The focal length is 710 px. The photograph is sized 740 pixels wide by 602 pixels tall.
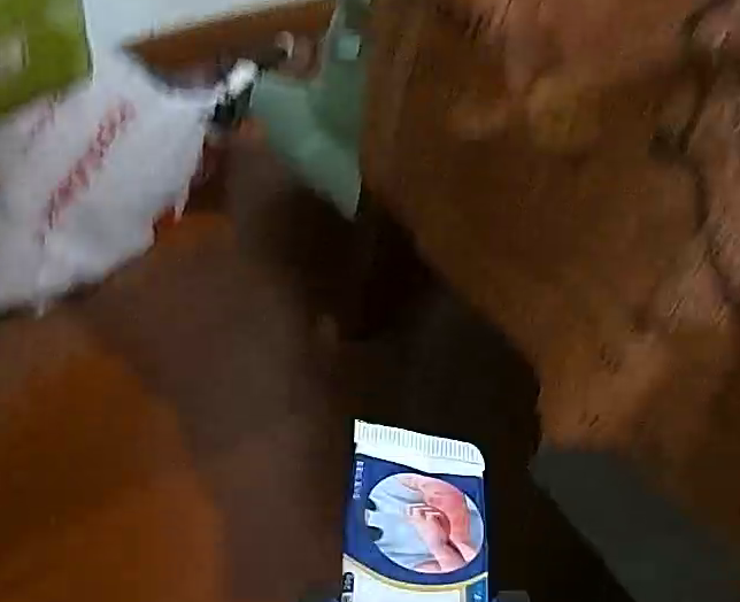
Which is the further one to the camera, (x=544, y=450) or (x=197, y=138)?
(x=197, y=138)

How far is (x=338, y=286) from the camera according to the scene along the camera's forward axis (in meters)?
0.82

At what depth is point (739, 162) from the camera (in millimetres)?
295

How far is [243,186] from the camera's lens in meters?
0.90

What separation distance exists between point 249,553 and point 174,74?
76.0 cm

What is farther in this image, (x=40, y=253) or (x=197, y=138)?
(x=197, y=138)

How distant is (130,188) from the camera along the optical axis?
73.5cm

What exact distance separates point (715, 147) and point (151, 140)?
1.924 feet

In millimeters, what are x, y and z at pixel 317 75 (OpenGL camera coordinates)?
(-60, 253, -759)

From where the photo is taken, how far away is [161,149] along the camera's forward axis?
0.75 m

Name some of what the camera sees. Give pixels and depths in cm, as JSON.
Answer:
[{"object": "brown printed blanket", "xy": [704, 159], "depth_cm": 31.2}, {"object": "brown wooden floor", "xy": [95, 526], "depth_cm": 58.8}]

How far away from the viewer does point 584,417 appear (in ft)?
1.11

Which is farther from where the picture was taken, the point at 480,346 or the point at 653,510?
the point at 480,346

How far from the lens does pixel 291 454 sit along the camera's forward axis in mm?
668

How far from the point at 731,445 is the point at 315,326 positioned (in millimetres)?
508

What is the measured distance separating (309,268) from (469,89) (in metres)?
0.43

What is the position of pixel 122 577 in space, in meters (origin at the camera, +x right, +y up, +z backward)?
(-0.224, -0.234, -0.562)

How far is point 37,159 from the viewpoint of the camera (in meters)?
0.66
